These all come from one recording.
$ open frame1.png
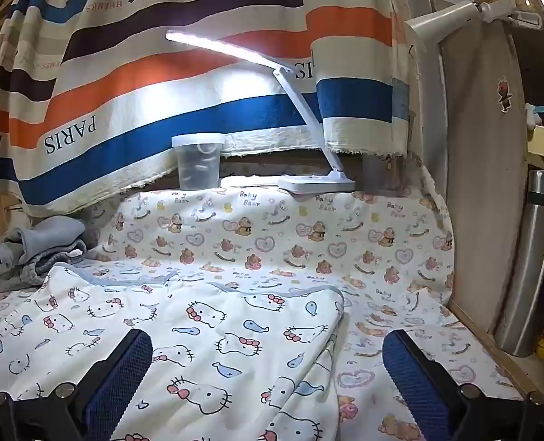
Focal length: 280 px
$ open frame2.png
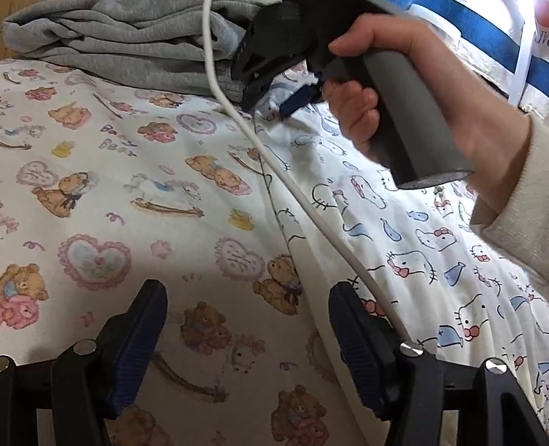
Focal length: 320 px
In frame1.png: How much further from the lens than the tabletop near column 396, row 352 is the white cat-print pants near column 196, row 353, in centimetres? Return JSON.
{"answer_cm": 16.2}
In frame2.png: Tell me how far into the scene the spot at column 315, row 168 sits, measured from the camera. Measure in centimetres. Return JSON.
{"answer_cm": 29.2}
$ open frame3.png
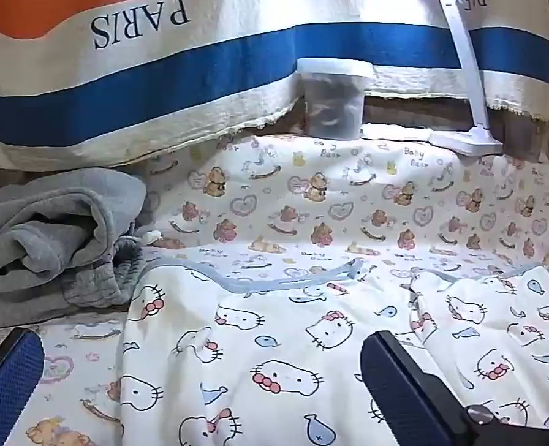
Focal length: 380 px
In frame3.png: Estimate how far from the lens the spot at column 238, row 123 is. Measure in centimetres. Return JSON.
{"answer_cm": 44.4}
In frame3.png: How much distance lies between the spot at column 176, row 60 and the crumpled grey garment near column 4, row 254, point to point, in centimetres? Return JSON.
{"answer_cm": 27.2}
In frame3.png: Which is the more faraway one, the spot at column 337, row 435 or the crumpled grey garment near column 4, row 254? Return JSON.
{"answer": "crumpled grey garment near column 4, row 254"}
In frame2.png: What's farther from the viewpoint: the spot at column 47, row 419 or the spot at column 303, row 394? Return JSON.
{"answer": "spot at column 303, row 394"}
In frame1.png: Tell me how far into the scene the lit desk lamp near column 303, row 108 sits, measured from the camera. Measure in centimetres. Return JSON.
{"answer_cm": 45.1}
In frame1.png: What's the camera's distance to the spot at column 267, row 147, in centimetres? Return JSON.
{"answer_cm": 51.2}
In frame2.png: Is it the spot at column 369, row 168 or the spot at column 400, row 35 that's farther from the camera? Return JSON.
{"answer": "spot at column 369, row 168"}
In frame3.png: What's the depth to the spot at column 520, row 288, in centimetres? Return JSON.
{"answer_cm": 37.9}
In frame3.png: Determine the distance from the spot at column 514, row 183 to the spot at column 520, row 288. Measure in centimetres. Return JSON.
{"answer_cm": 22.6}
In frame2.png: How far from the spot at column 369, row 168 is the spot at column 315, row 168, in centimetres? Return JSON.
{"answer_cm": 9.8}
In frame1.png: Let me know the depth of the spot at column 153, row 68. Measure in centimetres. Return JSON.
{"answer_cm": 45.3}
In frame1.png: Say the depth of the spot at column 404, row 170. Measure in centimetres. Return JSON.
{"answer_cm": 45.8}
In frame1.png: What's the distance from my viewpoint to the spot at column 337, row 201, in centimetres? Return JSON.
{"answer_cm": 47.1}
